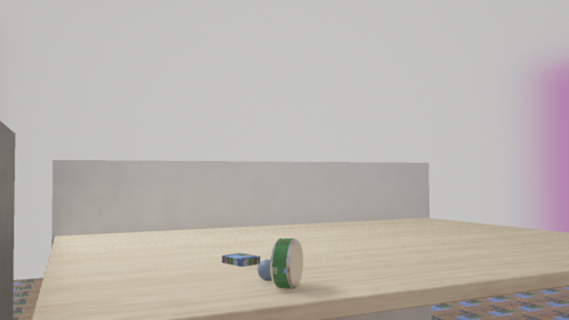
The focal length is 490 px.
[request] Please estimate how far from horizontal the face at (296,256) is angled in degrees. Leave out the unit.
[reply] 90
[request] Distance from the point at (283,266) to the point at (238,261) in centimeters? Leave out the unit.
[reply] 27.2
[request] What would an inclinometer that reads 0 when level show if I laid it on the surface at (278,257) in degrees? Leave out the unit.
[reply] 68
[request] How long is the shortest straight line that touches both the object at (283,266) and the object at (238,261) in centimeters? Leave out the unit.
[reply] 18.7
